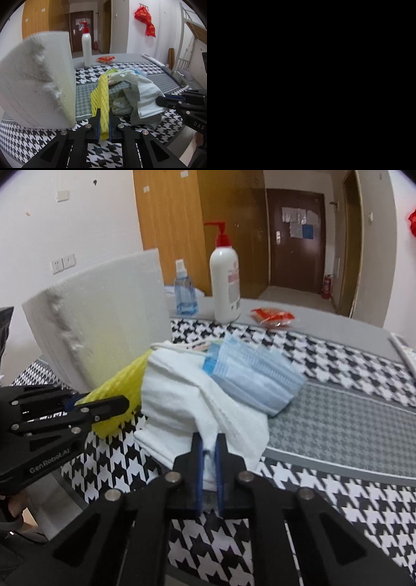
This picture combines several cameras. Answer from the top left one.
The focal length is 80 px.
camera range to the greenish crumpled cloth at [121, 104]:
149 millimetres.
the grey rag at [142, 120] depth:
135 millimetres.
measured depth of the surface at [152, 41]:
1153 millimetres.
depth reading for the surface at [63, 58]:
111 millimetres.
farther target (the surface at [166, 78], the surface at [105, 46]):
The surface at [105, 46].
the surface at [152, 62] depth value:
406 millimetres.
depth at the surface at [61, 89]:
96 millimetres.
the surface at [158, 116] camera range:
131 millimetres.
